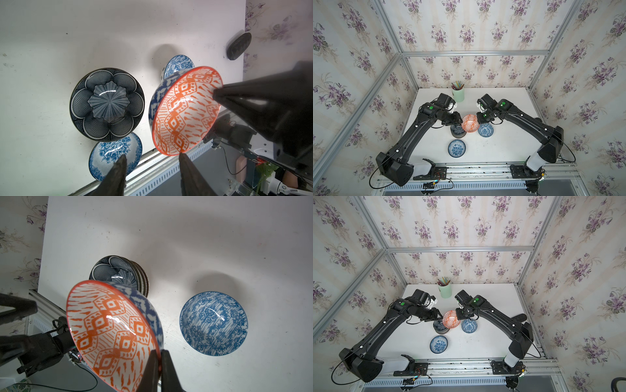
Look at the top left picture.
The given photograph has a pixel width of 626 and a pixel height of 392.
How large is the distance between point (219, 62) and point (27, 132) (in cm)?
62.4

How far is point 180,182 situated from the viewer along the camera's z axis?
0.457m

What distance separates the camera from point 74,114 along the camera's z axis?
6.33 inches

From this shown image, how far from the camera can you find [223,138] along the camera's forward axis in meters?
0.477

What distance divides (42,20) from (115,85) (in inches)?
6.74

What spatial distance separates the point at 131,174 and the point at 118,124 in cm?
21.5

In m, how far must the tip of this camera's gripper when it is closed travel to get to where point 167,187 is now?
0.433

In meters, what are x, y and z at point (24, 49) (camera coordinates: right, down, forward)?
(-0.234, -0.080, 0.197)

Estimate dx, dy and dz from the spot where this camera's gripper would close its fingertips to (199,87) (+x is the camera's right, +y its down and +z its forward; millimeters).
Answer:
(70, -64, 75)

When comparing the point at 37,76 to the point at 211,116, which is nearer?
the point at 211,116

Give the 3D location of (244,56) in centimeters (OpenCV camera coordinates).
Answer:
(52.3, -21.6, 63.6)

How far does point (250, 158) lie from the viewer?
0.369 metres

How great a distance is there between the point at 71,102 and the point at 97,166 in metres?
0.173

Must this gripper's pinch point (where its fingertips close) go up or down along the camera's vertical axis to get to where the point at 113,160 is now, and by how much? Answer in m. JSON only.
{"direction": "down", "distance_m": 0.107}

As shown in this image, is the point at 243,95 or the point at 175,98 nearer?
the point at 243,95

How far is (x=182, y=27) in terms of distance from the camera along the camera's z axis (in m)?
0.354

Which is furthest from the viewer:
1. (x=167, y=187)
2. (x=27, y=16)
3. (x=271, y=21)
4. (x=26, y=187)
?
(x=271, y=21)

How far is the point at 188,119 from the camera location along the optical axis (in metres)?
0.190

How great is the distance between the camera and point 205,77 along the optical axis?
0.493 feet

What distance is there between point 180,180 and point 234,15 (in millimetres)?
698

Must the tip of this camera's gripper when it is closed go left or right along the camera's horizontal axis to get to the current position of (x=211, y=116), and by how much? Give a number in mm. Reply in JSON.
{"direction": "right", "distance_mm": 91}

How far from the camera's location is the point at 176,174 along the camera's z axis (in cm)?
43.8

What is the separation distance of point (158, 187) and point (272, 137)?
0.405 meters

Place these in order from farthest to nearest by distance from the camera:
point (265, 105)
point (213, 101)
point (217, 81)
point (213, 101) → point (217, 81) → point (265, 105)

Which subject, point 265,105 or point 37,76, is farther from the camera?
point 37,76

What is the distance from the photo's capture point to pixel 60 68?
0.224 meters

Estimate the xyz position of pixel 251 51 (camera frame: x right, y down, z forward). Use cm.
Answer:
(53.9, -23.1, 60.5)
